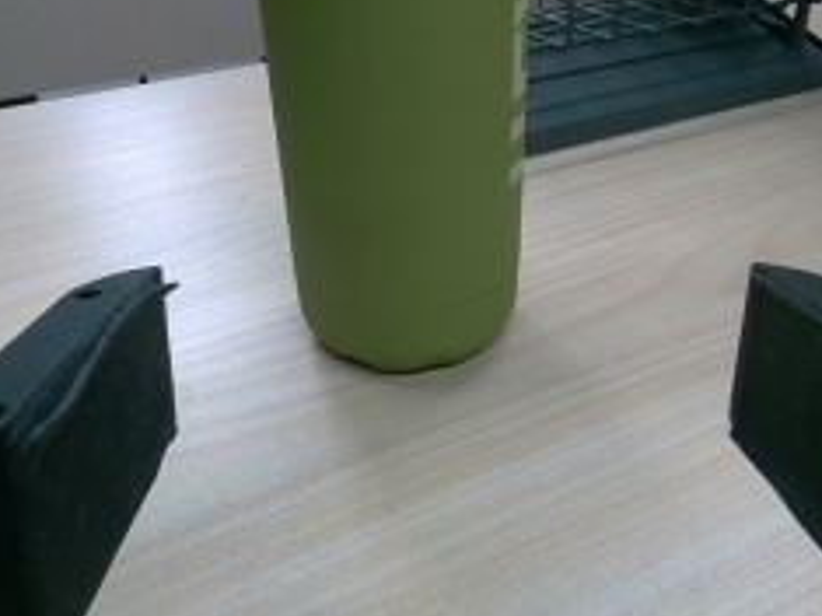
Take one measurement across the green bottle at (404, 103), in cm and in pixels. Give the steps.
Real span ≈ 6.6 cm
Edges: (274, 103), (522, 103)
Apparent span = 522 − 274 = 248 px
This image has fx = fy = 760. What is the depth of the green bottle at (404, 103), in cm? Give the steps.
Depth = focal length × real span / apparent span = 760 × 6.6 / 248 = 20.2 cm
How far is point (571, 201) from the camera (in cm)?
32.3
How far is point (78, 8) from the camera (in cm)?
148.6
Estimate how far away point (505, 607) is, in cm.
16.3
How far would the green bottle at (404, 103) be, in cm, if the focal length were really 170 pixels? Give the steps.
Depth = focal length × real span / apparent span = 170 × 6.6 / 248 = 4.5 cm
